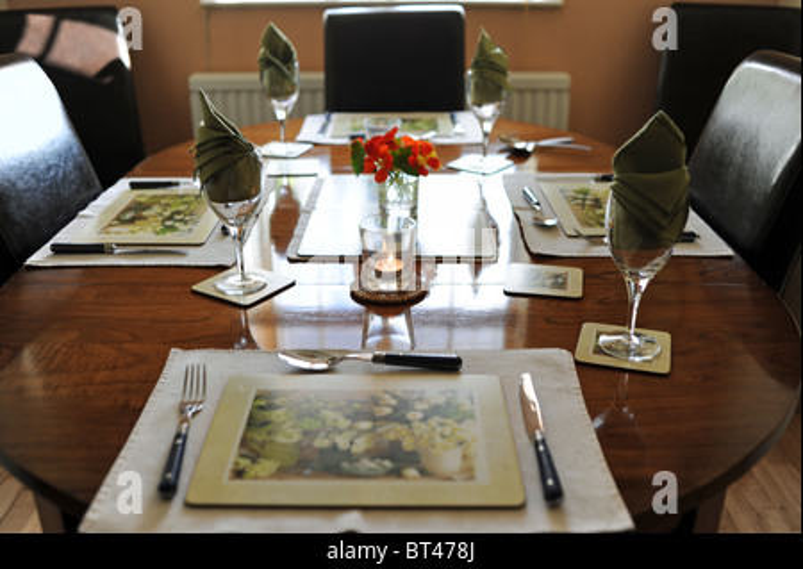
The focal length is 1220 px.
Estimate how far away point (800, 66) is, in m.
1.77
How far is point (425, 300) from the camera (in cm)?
148.7
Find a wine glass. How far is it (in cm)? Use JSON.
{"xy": [636, 273], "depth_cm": 134.0}
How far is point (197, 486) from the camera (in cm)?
112.1
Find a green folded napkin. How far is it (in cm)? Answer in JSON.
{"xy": [653, 182], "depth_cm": 130.1}
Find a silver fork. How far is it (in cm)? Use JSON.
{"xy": [182, 428], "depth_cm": 119.9}
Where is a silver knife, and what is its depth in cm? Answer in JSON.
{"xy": [107, 248], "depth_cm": 165.0}
